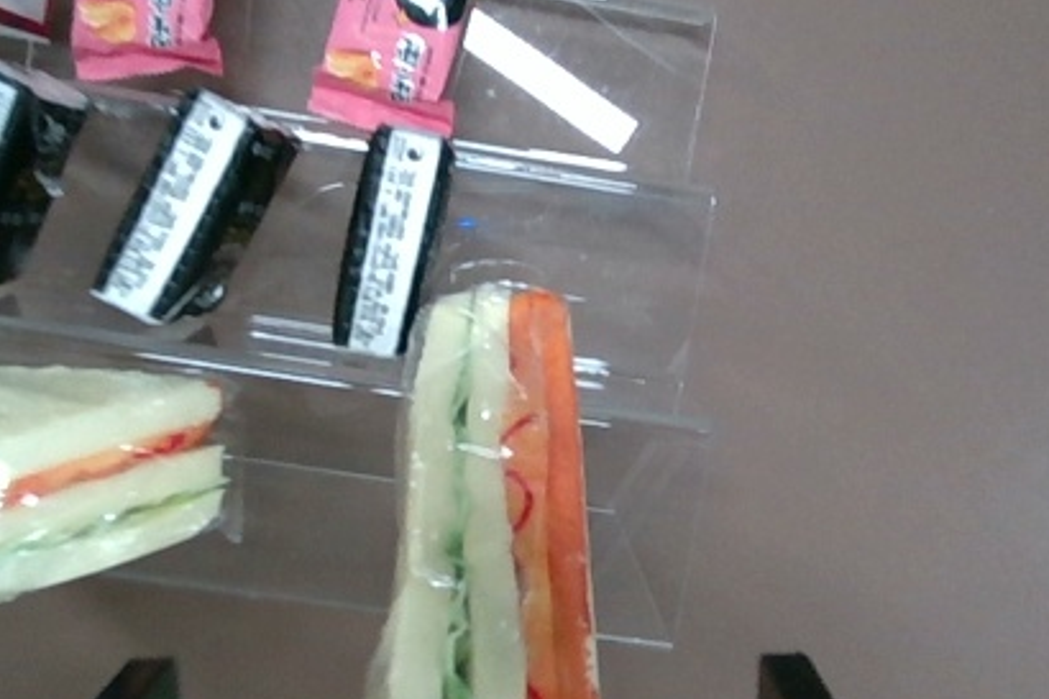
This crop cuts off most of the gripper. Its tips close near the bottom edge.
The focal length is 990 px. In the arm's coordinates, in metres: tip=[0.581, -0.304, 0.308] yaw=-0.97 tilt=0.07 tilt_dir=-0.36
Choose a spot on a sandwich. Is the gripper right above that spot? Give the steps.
Sandwich: at (495, 556)
Spot straight below the gripper: (483, 490)
Error right in the picture ≈ 0.003 m
Error up in the picture ≈ -0.015 m
Picture right, in the arm's axes = (cos(yaw), sin(yaw)) = (cos(-0.97), sin(-0.97)) = (0.565, -0.825)
Picture up, in the arm's axes = (-sin(yaw), cos(yaw)) = (0.825, 0.565)
Move = error right × picture right + error up × picture up = 0.003 × (0.565, -0.825) + (-0.015) × (0.825, 0.565) = (-0.011, -0.011) m
Target = tip + move = (0.581, -0.304) + (-0.011, -0.011) = (0.570, -0.315) m
Distance to move = √((-0.011)² + (-0.011)²) = 0.016 m
Lined up (within 0.02 m)? 0.016 < 0.02, so yes
